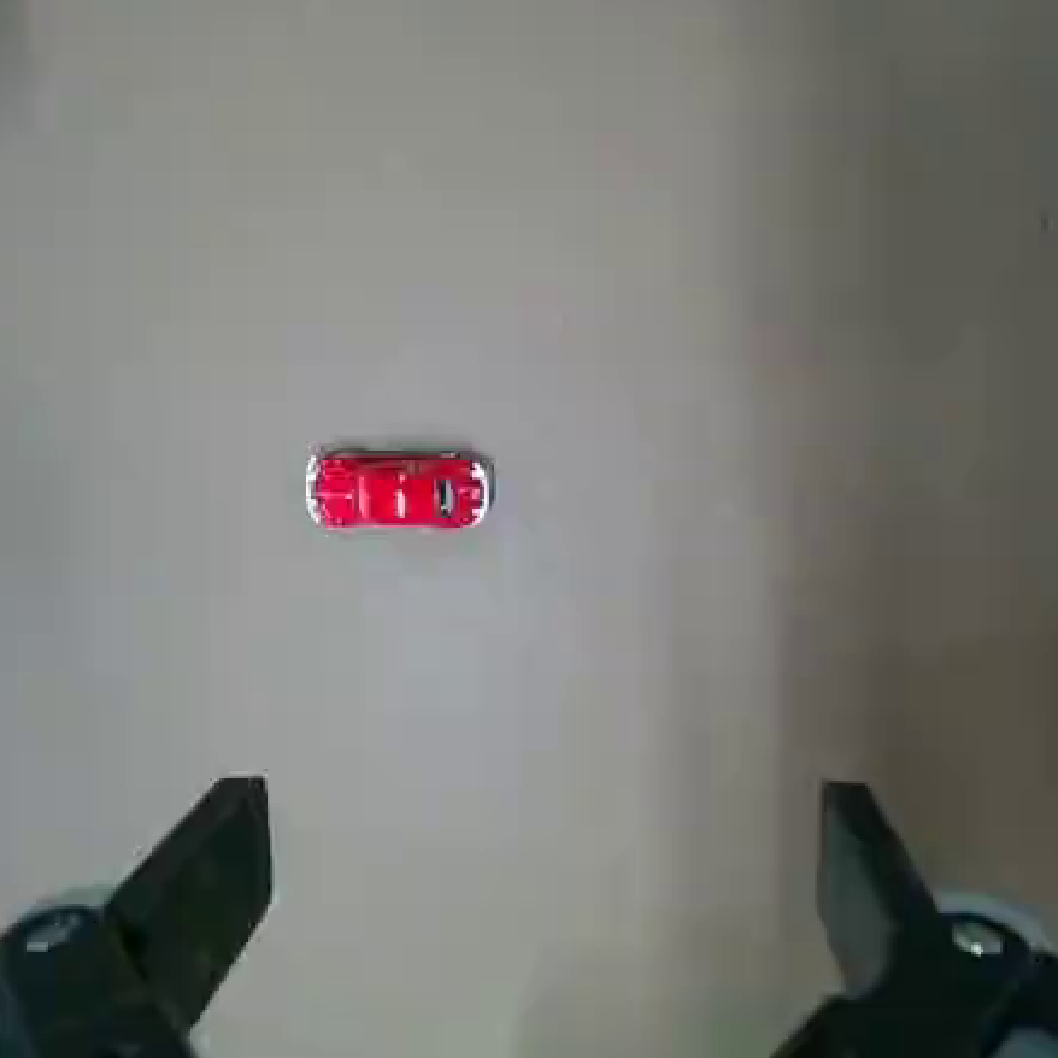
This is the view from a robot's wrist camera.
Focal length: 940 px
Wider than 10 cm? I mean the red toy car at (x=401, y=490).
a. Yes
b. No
b
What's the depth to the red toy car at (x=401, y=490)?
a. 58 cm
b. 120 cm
a
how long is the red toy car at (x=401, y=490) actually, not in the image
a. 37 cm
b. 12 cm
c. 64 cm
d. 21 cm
b
